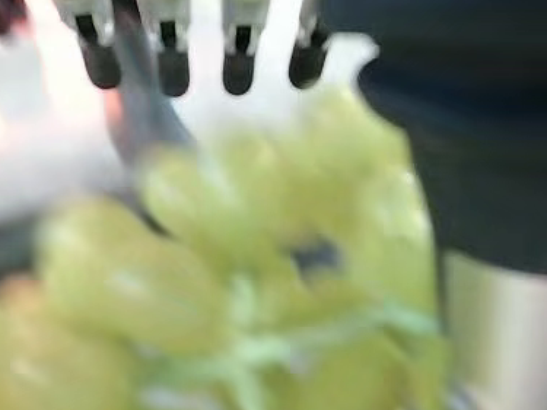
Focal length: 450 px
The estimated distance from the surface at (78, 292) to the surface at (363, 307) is 64 millimeters.
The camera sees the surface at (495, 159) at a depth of 56 millimeters.
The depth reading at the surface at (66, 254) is 90 millimeters.
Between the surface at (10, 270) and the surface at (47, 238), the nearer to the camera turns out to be the surface at (47, 238).
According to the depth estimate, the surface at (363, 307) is 111 millimeters from the camera.
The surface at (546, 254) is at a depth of 61 millimeters.
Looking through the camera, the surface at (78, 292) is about 87 millimeters away.
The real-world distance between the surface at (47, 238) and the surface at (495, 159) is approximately 87 millimeters.
